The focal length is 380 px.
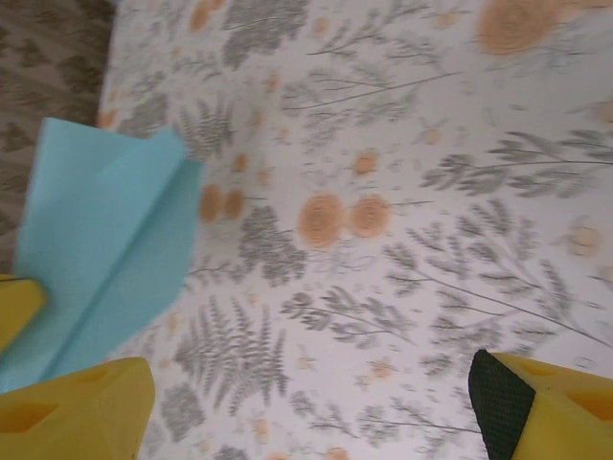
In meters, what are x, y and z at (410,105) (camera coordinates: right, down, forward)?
(0.066, -0.081, 0.244)

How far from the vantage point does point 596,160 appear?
0.175 metres

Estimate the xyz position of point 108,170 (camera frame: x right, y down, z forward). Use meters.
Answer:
(-0.115, -0.034, 0.212)

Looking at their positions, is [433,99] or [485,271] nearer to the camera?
[485,271]

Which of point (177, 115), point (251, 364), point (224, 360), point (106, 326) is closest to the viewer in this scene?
point (106, 326)

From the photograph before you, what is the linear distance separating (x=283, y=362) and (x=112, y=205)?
164mm

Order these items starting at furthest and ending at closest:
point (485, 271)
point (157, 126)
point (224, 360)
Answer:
1. point (157, 126)
2. point (224, 360)
3. point (485, 271)

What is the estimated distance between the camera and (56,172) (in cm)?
20.4

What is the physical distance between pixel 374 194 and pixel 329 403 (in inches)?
5.72

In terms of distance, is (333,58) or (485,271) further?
(333,58)

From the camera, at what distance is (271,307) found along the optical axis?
11.80 inches

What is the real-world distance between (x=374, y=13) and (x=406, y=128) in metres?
0.098

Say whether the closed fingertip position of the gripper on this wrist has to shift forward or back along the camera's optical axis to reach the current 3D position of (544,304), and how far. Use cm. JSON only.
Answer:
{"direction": "forward", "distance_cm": 8.8}

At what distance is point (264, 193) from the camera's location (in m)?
0.323

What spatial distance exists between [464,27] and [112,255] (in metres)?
0.252

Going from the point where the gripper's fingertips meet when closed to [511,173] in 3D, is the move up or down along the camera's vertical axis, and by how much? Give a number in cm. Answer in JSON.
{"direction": "up", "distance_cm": 6.5}

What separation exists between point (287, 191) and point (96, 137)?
0.142 m

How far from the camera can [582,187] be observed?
177mm

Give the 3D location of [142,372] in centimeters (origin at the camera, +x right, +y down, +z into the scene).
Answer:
(-4.0, 3.4, 8.8)

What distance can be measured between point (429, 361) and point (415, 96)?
0.165 m

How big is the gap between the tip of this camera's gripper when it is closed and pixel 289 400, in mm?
203

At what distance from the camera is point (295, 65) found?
320mm

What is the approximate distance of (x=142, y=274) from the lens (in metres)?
0.232

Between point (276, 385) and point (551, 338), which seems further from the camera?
point (276, 385)

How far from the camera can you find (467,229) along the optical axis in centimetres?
20.9

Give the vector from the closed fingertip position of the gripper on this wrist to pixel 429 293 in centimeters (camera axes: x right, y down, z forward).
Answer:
(6.9, 0.2, 12.5)

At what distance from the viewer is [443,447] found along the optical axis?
0.202 meters
